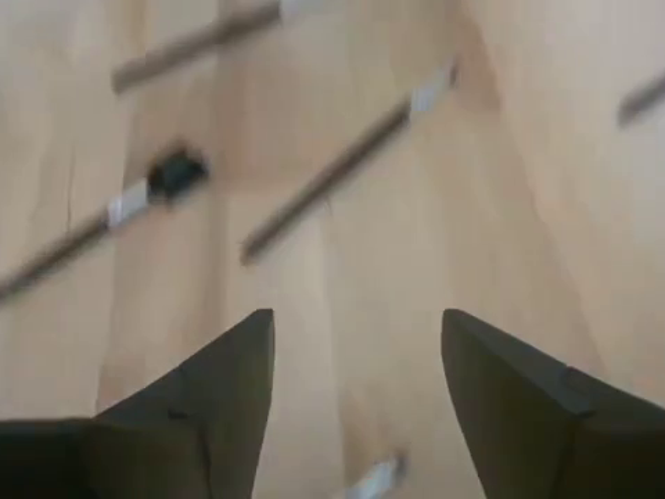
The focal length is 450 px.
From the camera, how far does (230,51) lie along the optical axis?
0.834 ft

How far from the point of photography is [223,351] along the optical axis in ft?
0.258

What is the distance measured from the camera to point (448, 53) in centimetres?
23.8

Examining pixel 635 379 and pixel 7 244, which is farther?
pixel 7 244

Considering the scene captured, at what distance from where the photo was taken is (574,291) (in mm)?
175

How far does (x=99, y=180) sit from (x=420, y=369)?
177 millimetres

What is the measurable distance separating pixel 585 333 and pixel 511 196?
6.3cm

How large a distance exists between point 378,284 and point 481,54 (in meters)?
0.140

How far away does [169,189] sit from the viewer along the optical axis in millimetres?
209

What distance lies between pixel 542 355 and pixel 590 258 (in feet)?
0.389

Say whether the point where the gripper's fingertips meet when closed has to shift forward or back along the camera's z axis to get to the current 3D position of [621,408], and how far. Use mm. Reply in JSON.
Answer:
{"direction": "back", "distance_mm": 45}

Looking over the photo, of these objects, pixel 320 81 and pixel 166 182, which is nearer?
pixel 166 182

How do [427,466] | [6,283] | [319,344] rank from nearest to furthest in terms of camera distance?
[427,466] < [319,344] < [6,283]

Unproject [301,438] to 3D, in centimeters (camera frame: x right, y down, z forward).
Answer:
(-1.1, 6.7, 15.9)

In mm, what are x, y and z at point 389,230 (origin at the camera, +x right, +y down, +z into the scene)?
(24, -8, 193)

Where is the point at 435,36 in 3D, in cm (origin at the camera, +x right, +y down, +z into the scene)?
(5.6, -11.5, 24.5)

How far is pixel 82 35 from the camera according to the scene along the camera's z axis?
275mm

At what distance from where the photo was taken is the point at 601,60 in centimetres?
22.7

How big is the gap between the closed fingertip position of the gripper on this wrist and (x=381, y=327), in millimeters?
67

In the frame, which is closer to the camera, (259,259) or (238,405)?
(238,405)

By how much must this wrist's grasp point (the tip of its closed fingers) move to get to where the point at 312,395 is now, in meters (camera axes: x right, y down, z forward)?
(-0.015, 0.034, 0.056)

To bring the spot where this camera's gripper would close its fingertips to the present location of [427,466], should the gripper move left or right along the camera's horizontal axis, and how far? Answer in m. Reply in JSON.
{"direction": "right", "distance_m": 0.025}

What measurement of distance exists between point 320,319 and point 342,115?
106mm

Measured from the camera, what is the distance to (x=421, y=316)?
17.5 cm

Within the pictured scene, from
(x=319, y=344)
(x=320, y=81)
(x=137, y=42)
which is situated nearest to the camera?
(x=319, y=344)

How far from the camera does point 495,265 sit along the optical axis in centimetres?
18.2
